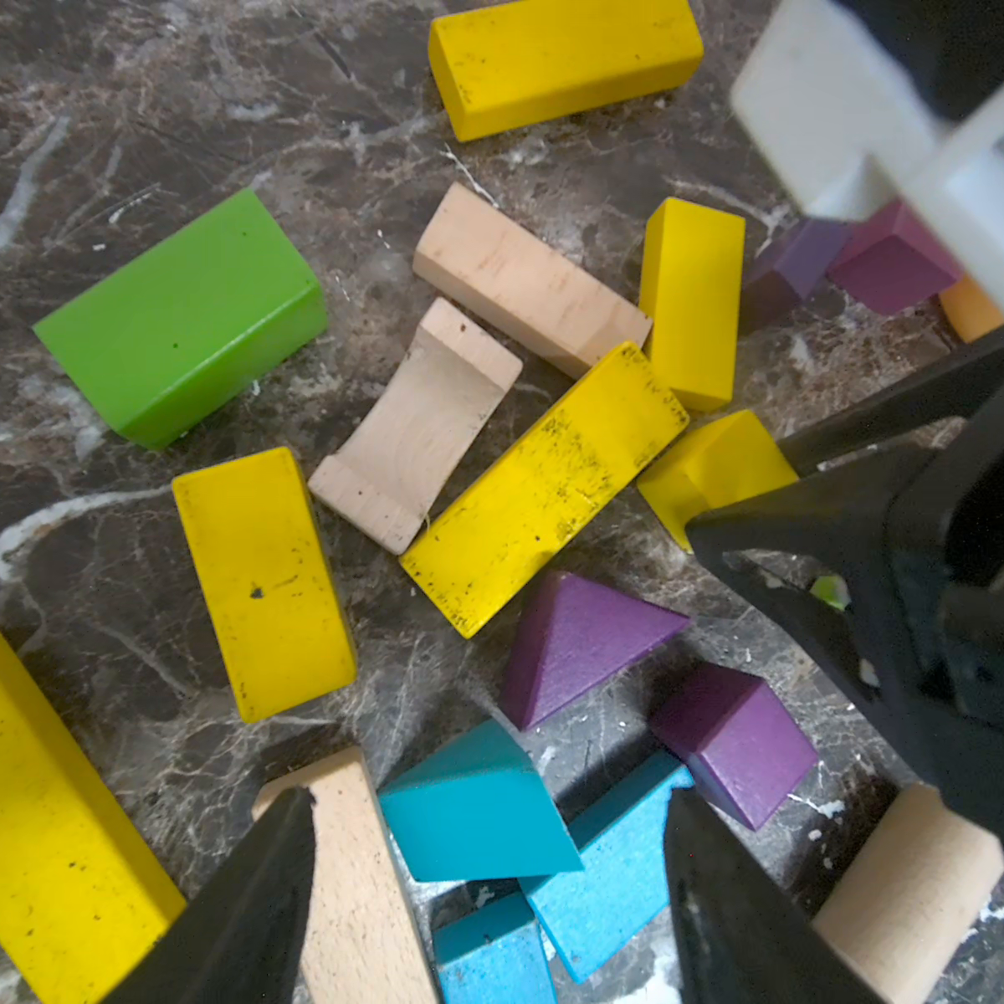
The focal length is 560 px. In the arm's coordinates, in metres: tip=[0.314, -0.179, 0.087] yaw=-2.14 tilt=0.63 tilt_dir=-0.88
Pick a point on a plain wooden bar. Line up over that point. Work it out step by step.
Plain wooden bar: at (361, 877)
Going straight down, the gripper lands at: (433, 711)
Error right in the picture ≈ -0.020 m
Error up in the picture ≈ -0.036 m
Picture right, in the arm's axes = (cos(yaw), sin(yaw)) = (cos(-2.14), sin(-2.14)) = (-0.539, -0.842)
Picture up, in the arm's axes = (-sin(yaw), cos(yaw)) = (0.842, -0.539)
Move = error right × picture right + error up × picture up = -0.020 × (-0.539, -0.842) + (-0.036) × (0.842, -0.539) = (-0.020, 0.036) m
New position = tip + move = (0.314, -0.179) + (-0.020, 0.036) = (0.294, -0.143) m
Length of the move = √((-0.020)² + 0.036²) = 0.041 m
Lined up to begin with (within 0.02 m)? 0.041 ≥ 0.02, so no
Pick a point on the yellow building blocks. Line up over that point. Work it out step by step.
Yellow building blocks: at (261, 581)
Going straight down, the gripper lands at: (433, 711)
Error right in the picture ≈ -0.045 m
Error up in the picture ≈ 0.037 m
Picture right, in the arm's axes = (cos(yaw), sin(yaw)) = (cos(-2.14), sin(-2.14)) = (-0.539, -0.842)
Picture up, in the arm's axes = (-sin(yaw), cos(yaw)) = (0.842, -0.539)
Move = error right × picture right + error up × picture up = -0.045 × (-0.539, -0.842) + 0.037 × (0.842, -0.539) = (0.055, 0.018) m
New position = tip + move = (0.314, -0.179) + (0.055, 0.018) = (0.369, -0.161) m
Length of the move = √(0.055² + 0.018²) = 0.058 m
Lined up to begin with (within 0.02 m)? 0.058 ≥ 0.02, so no
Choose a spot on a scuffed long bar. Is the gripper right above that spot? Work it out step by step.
Scuffed long bar: at (545, 488)
Going straight down, the gripper lands at: (433, 711)
Error right in the picture ≈ 0.029 m
Error up in the picture ≈ 0.061 m
Picture right, in the arm's axes = (cos(yaw), sin(yaw)) = (cos(-2.14), sin(-2.14)) = (-0.539, -0.842)
Picture up, in the arm's axes = (-sin(yaw), cos(yaw)) = (0.842, -0.539)
Move = error right × picture right + error up × picture up = 0.029 × (-0.539, -0.842) + 0.061 × (0.842, -0.539) = (0.036, -0.057) m
New position = tip + move = (0.314, -0.179) + (0.036, -0.057) = (0.350, -0.236) m
Length of the move = √(0.036² + (-0.057)²) = 0.067 m
Lined up (within 0.02 m)? 0.067 ≥ 0.02, so no
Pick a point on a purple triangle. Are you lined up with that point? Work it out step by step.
Purple triangle: at (580, 643)
Going straight down, the gripper lands at: (433, 711)
Error right in the picture ≈ 0.036 m
Error up in the picture ≈ 0.020 m
Picture right, in the arm's axes = (cos(yaw), sin(yaw)) = (cos(-2.14), sin(-2.14)) = (-0.539, -0.842)
Picture up, in the arm's axes = (-sin(yaw), cos(yaw)) = (0.842, -0.539)
Move = error right × picture right + error up × picture up = 0.036 × (-0.539, -0.842) + 0.020 × (0.842, -0.539) = (-0.003, -0.041) m
New position = tip + move = (0.314, -0.179) + (-0.003, -0.041) = (0.311, -0.220) m
Length of the move = √((-0.003)² + (-0.041)²) = 0.041 m
Lined up (within 0.02 m)? 0.041 ≥ 0.02, so no
